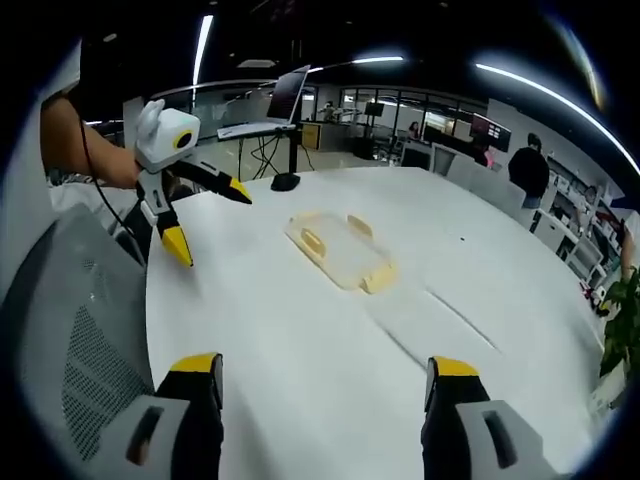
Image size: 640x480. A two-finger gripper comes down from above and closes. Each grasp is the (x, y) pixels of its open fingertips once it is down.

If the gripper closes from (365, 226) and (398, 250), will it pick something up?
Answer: No

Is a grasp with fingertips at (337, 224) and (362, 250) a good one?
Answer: No

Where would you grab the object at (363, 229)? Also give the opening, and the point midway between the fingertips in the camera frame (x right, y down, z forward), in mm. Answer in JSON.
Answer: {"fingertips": [[347, 222], [371, 247]], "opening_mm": 79, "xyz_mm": [63, -38, 359]}

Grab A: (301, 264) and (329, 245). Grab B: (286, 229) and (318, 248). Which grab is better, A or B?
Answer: A

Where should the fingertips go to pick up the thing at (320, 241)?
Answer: [[294, 237], [332, 265]]

